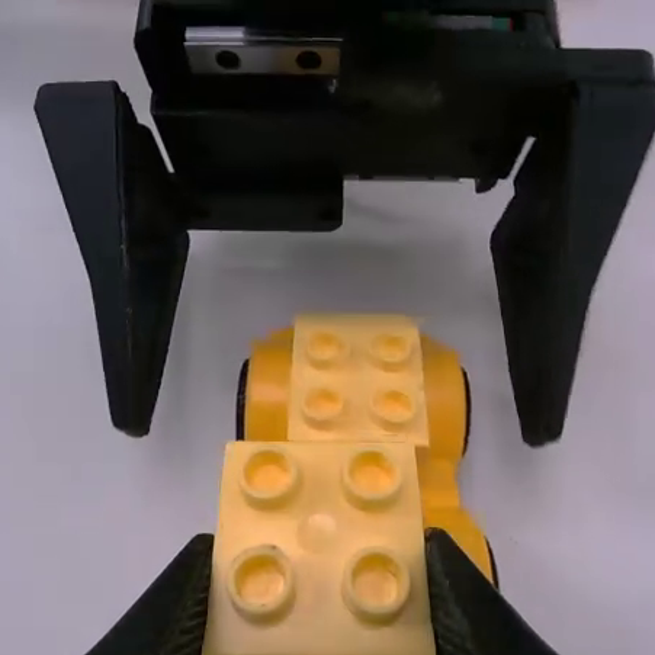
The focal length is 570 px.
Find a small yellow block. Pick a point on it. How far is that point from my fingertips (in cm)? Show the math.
Where the fingertips would meet: at (318, 564), depth ≈ 9.5 cm
Small yellow block: at (356, 381), depth ≈ 13.3 cm
Forward = object depth - fingertip depth = 13.3 - 9.5 = 3.8 cm
Right of the fingertips ≈ 0.9 cm
Down from the fingertips ≈ -2.9 cm
Distance = √(forward² + right² + down²) = √(3.8² + 0.9² + (-2.9)²) = 4.9 cm
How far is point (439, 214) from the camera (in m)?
0.232
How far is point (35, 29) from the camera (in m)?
0.332
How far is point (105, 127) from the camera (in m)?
0.124
